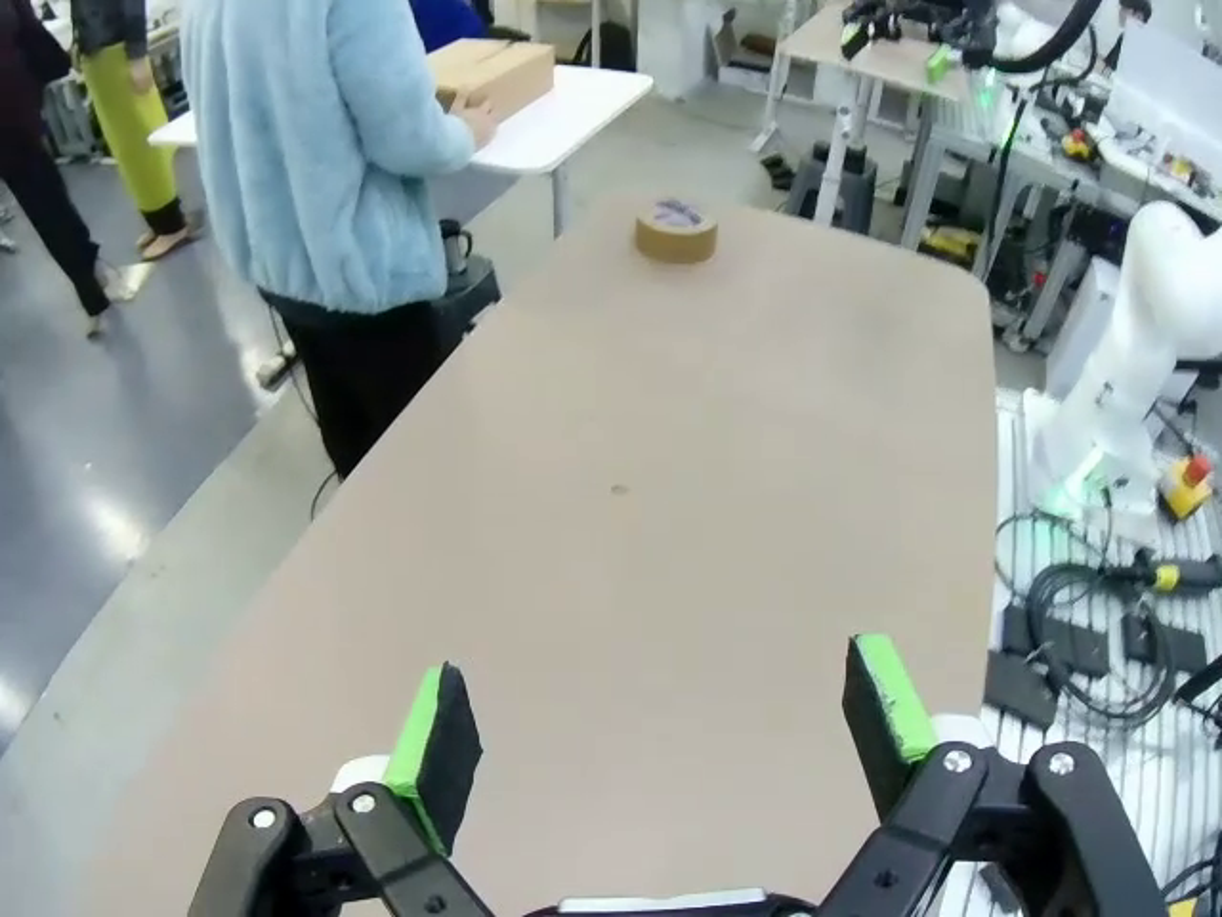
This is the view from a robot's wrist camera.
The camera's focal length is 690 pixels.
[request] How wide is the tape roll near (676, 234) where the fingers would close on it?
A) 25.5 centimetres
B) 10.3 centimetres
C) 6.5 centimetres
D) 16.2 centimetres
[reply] B
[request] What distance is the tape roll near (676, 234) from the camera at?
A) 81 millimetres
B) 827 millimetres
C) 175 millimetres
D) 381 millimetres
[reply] B
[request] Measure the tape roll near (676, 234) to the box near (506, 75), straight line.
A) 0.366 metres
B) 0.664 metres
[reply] B
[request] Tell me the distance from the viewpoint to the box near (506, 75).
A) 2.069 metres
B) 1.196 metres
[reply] B
